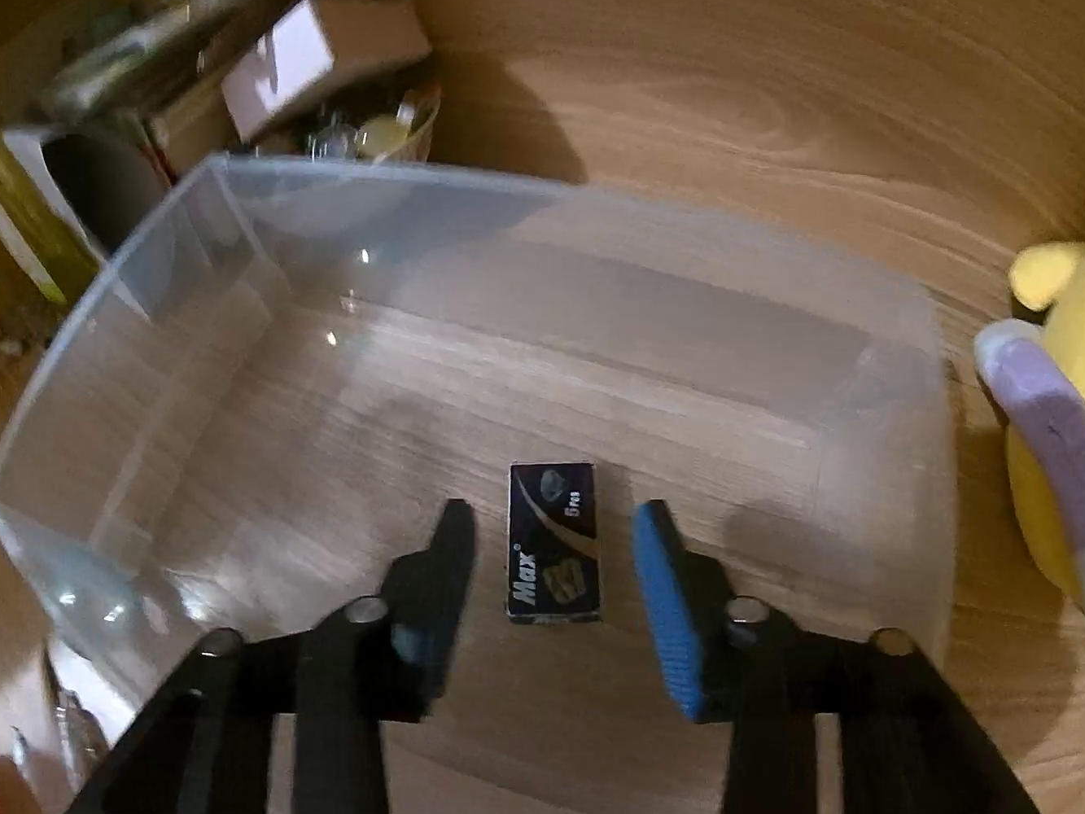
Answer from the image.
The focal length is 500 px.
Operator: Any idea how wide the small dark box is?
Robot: 2.6 centimeters
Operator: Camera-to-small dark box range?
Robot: 13.7 centimeters
